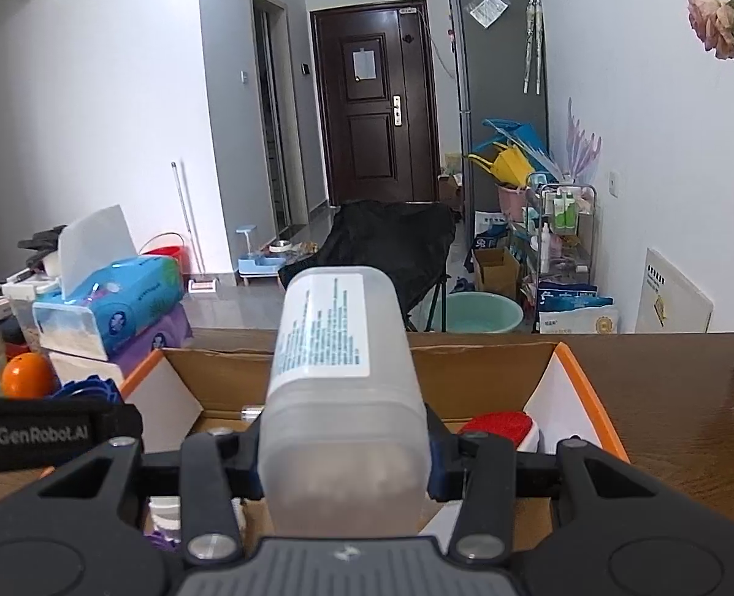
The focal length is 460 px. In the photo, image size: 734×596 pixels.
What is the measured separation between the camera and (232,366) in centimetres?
35.8

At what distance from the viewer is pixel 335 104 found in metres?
4.40

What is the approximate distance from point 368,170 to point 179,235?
2.42 meters

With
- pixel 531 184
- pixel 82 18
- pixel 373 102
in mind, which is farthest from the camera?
pixel 373 102

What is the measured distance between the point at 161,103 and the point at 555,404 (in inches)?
112.26

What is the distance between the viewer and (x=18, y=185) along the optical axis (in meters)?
2.84

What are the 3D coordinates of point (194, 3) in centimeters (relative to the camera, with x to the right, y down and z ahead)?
(-100.4, -175.4, 215.7)

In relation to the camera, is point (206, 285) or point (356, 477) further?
point (206, 285)

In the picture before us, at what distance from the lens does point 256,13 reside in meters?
3.04

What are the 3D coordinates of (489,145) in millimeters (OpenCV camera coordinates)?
(746, -925, 2606)

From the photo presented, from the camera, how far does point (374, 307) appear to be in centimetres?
12.9

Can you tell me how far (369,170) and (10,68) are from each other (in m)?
3.62

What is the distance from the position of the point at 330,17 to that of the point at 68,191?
3.02 metres

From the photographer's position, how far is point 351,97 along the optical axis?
4.35 meters

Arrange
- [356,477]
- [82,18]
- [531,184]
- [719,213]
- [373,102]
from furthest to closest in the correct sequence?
[373,102]
[82,18]
[531,184]
[719,213]
[356,477]

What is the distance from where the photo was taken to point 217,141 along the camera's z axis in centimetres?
258.9

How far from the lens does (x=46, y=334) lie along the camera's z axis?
0.37m

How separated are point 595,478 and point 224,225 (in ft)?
9.31

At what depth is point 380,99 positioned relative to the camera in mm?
4309

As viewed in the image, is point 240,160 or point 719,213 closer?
point 719,213

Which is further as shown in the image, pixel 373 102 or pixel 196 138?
pixel 373 102

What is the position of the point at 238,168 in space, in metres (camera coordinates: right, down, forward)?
(-0.848, -0.860, 2.867)

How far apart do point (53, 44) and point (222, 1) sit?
1314mm
